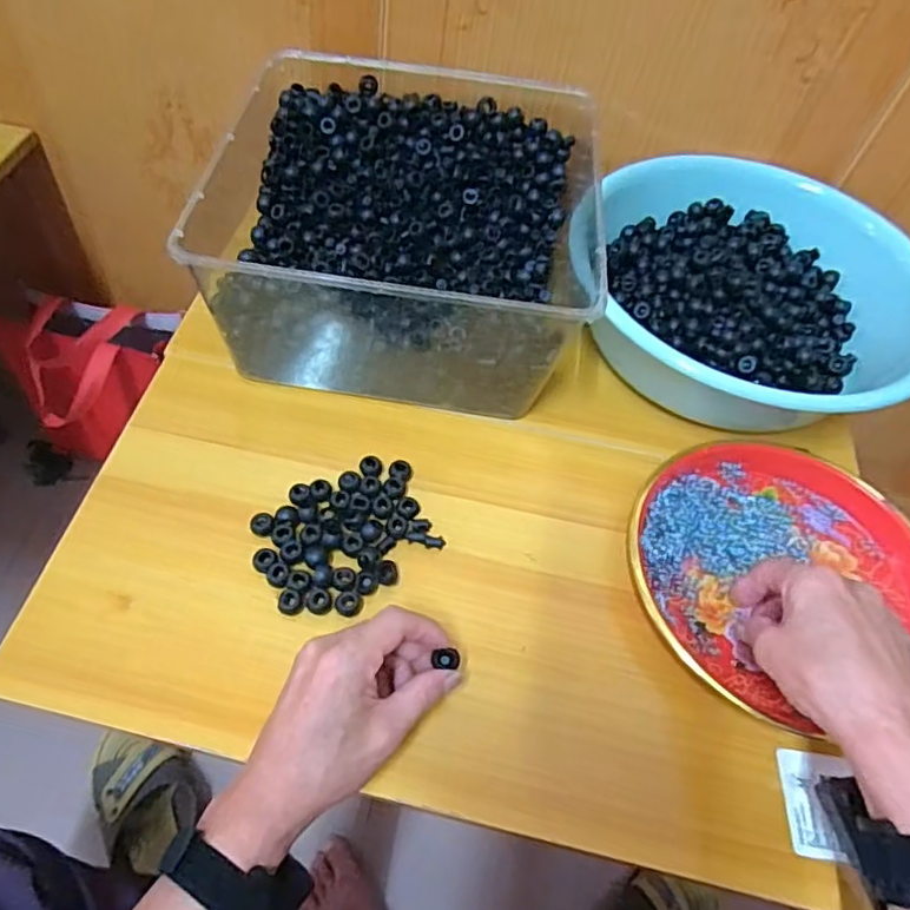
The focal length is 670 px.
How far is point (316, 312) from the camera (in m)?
0.524
